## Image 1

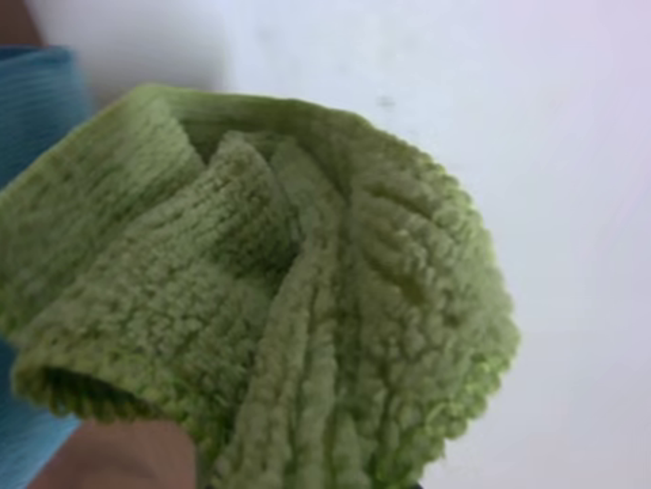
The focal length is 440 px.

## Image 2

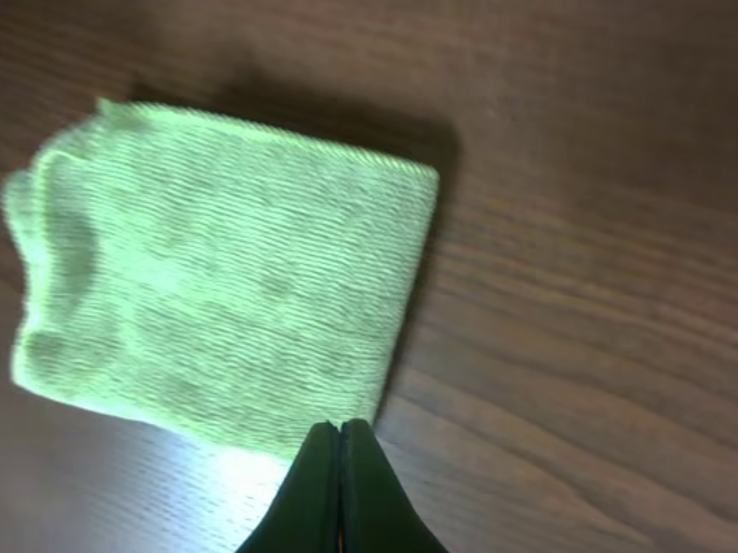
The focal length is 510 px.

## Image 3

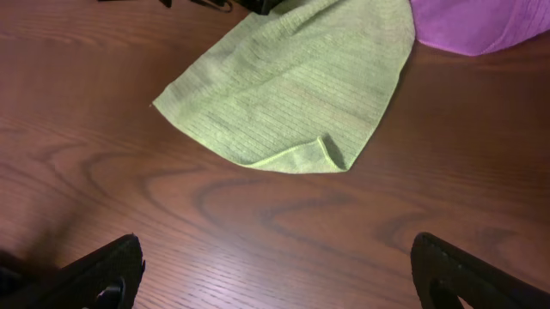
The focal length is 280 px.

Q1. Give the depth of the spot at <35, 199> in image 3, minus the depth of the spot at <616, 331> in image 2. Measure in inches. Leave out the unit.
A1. 9.8

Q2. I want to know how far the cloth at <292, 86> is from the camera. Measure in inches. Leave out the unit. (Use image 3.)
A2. 14.7

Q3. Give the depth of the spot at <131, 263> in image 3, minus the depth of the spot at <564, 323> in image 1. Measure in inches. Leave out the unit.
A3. -7.7

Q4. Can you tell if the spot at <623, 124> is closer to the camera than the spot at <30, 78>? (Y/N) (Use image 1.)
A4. N.

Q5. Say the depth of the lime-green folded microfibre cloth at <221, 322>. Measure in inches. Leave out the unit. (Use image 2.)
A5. 7.3

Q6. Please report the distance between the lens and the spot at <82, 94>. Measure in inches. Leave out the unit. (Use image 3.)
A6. 18.7

